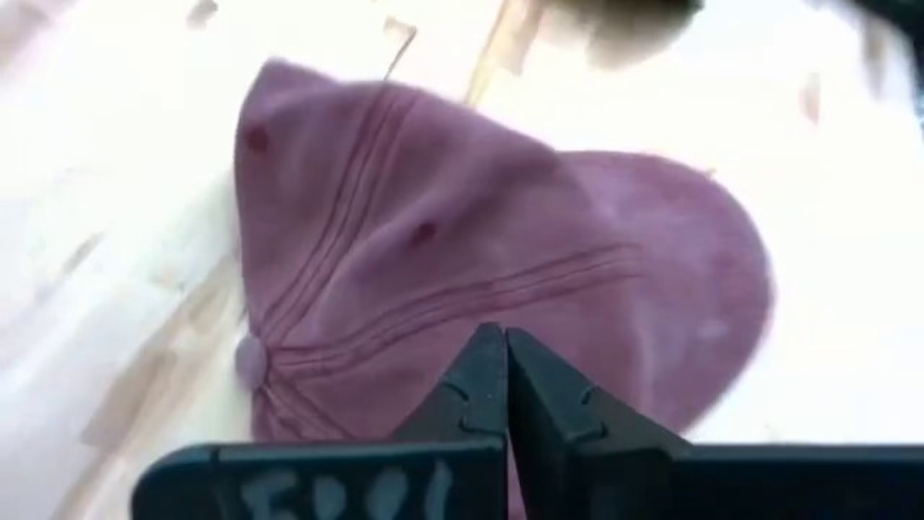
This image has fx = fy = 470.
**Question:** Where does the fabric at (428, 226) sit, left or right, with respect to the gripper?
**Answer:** left

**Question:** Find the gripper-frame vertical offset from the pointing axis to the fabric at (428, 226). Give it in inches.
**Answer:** up by 0.7 in

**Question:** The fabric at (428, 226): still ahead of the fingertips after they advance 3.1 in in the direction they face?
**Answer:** no

